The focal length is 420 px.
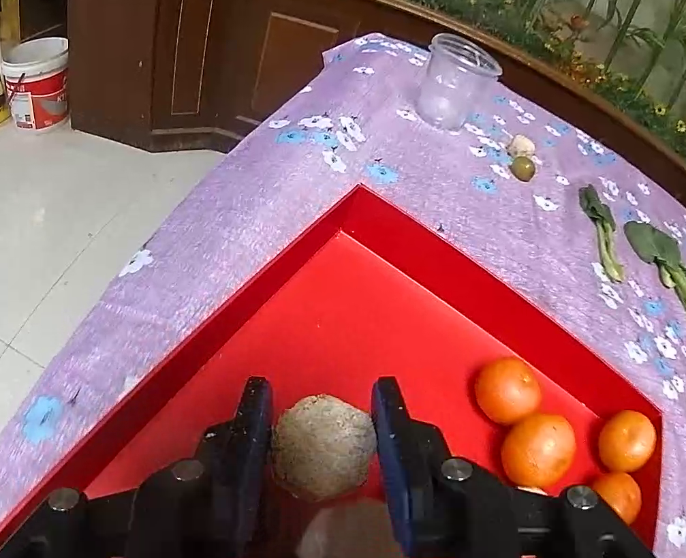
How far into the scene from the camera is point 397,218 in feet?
0.703

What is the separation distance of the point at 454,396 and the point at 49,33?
208.3 cm

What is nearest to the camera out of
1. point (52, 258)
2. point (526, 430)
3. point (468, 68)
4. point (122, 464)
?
point (122, 464)

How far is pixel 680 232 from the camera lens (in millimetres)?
509

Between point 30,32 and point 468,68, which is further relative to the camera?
point 30,32

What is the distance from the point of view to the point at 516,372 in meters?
0.181

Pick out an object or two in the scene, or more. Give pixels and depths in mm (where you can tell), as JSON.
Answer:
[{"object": "rough beige ball-shaped fruit", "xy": [323, 456], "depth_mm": 105}, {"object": "small olive", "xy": [522, 169], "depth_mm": 379}, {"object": "red tray", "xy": [255, 291], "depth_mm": 165}, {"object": "purple flowered cloth", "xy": [460, 204], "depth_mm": 317}, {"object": "clear plastic cup", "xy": [453, 80]}]

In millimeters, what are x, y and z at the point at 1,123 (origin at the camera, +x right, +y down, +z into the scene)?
(-1470, -682, 1272)

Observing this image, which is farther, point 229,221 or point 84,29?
point 84,29

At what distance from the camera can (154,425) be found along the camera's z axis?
13.5 cm

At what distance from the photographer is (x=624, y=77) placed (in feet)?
3.437

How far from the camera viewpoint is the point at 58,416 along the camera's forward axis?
0.134m

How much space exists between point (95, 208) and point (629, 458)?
4.620 ft

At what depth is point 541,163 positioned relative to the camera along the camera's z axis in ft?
1.449

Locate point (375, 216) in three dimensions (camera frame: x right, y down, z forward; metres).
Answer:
(0.017, -0.033, 0.219)

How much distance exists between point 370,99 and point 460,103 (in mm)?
91

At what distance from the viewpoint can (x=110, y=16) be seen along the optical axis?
3.332 feet

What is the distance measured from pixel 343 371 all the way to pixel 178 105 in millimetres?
1442
